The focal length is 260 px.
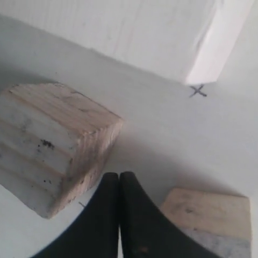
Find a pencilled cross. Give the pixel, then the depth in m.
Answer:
[198, 91], 0.140 m

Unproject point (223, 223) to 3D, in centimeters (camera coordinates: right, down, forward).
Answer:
(4.0, 4.0, 11.7)

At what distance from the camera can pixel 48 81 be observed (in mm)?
176

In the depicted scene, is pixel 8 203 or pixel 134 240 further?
pixel 8 203

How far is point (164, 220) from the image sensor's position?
8.1 centimetres

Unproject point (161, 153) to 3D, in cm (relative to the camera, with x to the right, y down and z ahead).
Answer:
(1.9, 1.4, 15.4)

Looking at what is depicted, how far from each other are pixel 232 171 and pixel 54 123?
3.66 inches

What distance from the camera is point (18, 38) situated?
0.589 feet

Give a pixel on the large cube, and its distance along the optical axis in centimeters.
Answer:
[122, 31], 6.8 centimeters

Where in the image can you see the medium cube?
[47, 145]

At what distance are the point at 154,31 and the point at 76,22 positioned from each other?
0.075 feet

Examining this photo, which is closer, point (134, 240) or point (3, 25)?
point (134, 240)

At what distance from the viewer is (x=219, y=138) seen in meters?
0.14

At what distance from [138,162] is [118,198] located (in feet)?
0.21

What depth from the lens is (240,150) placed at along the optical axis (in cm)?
13.8

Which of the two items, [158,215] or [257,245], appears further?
[257,245]

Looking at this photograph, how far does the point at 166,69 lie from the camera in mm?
66

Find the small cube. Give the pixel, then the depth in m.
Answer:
(211,220), 0.119 m

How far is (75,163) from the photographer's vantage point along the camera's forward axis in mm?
124

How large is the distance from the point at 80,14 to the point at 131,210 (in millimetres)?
60

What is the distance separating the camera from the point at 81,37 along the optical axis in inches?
2.87
